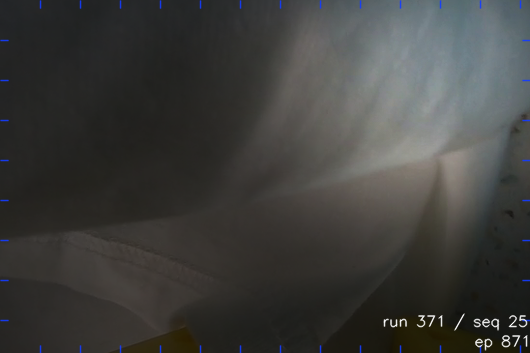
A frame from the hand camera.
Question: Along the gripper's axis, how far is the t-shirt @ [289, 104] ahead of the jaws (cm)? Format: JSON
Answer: {"result_cm": 3}

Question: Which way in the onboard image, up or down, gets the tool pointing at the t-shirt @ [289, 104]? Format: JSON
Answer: {"result": "up"}

